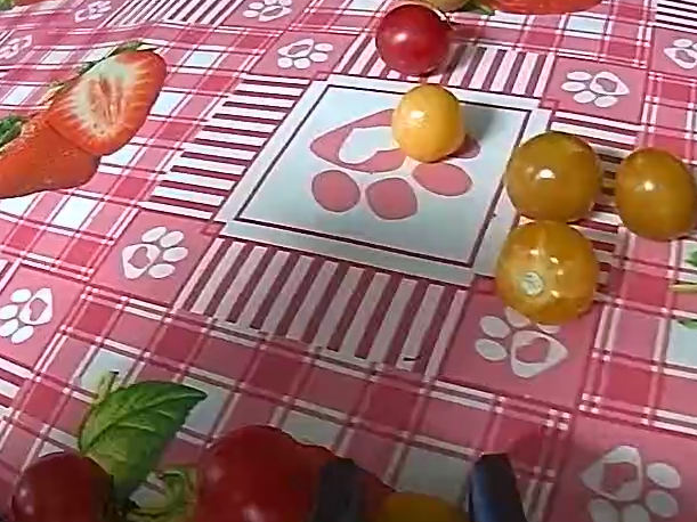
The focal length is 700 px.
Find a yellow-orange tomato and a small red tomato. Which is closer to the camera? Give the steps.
Yellow-orange tomato: pixel (545, 275), depth ≈ 13.9 cm
Small red tomato: pixel (413, 39), depth ≈ 19.9 cm
Comparison: 13.9 < 19.9
Closer to the camera: yellow-orange tomato
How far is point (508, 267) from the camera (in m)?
0.14
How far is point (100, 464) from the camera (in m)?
0.14
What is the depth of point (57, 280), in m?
0.18
